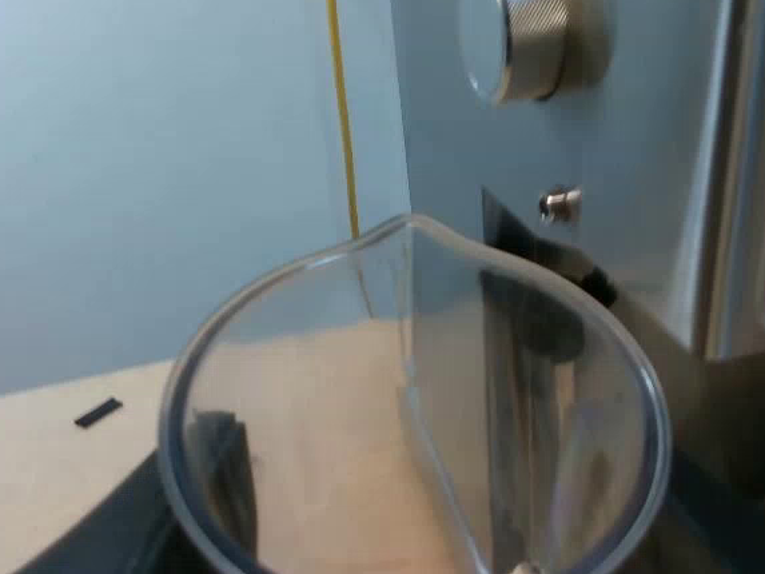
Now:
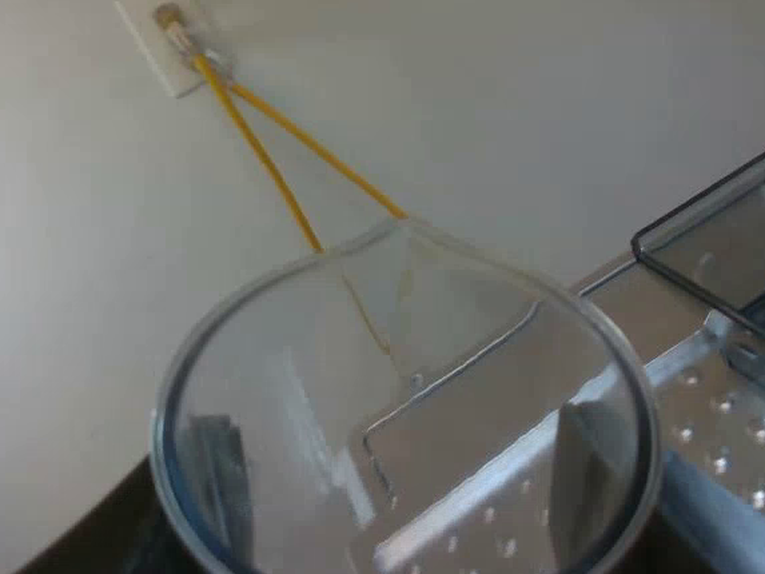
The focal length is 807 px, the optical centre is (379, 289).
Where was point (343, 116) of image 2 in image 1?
out of view
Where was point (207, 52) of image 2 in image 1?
out of view
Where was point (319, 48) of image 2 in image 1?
out of view
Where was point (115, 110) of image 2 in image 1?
out of view
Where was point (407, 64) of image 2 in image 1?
out of view
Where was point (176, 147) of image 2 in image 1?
out of view
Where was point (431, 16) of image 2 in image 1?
out of view
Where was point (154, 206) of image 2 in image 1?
out of view
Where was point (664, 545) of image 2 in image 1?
on the gripper
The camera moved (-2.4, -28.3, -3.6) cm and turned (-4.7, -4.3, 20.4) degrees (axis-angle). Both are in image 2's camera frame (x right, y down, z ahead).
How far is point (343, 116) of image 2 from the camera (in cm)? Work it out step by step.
Match in image 1: out of view, so can't triangulate
Depth by eye ≈ 98.5 cm
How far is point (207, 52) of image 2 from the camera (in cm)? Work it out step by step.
Match in image 1: out of view, so can't triangulate
Depth by eye ≈ 89.6 cm
